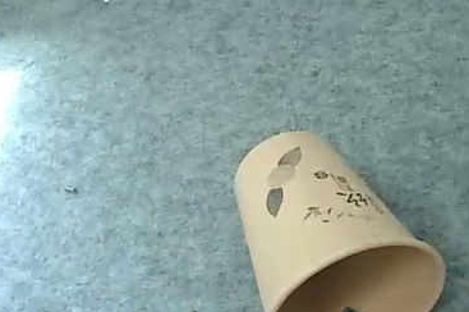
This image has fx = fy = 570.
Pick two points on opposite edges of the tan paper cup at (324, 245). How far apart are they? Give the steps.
Real size ≈ 6.4 cm
Edges: (263, 307), (376, 194)
Size in pixels = √((376 − 263)² + (307 − 194)²) = 160 px
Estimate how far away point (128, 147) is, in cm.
35.1
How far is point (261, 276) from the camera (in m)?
0.225
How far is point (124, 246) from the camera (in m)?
0.314
